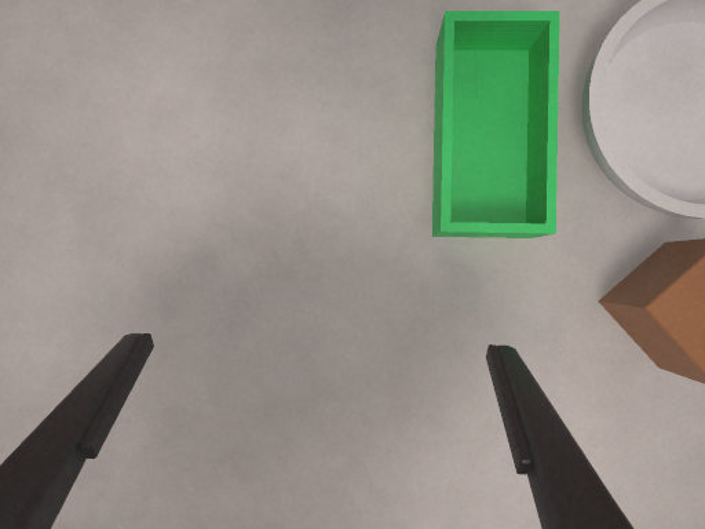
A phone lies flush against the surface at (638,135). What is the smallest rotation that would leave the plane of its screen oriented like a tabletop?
around 0°

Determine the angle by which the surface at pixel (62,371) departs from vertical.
around 90°

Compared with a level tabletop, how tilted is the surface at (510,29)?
around 90°

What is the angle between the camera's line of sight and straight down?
around 3°

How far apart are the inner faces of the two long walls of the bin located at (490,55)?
around 3.2 centimeters

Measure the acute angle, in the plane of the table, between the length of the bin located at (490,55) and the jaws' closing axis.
around 89°

